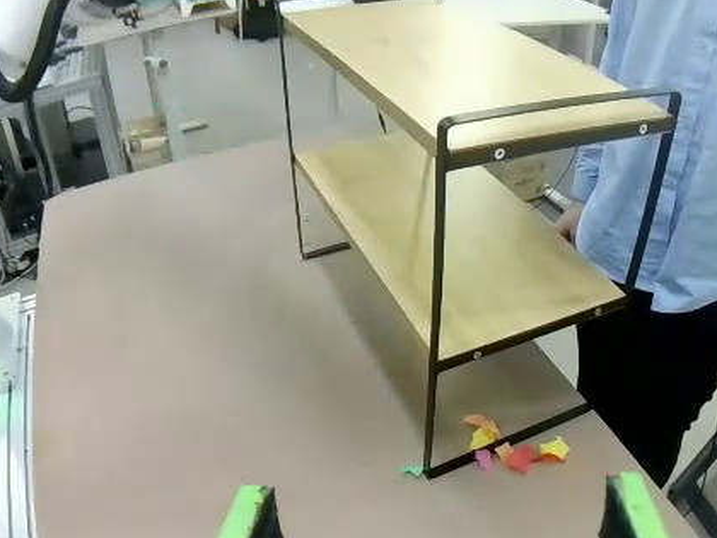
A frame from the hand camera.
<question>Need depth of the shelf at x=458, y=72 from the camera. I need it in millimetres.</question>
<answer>I'd estimate 475 mm.</answer>
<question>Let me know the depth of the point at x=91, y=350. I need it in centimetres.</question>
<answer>It's 77.9 cm away.</answer>
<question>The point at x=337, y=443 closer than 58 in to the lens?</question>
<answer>Yes</answer>
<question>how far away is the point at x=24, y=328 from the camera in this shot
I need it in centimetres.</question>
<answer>Somewhere near 92.6 cm.</answer>
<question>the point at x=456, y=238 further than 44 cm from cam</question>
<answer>Yes</answer>
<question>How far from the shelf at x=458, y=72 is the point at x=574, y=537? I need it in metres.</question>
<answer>My estimate is 0.406 m.</answer>
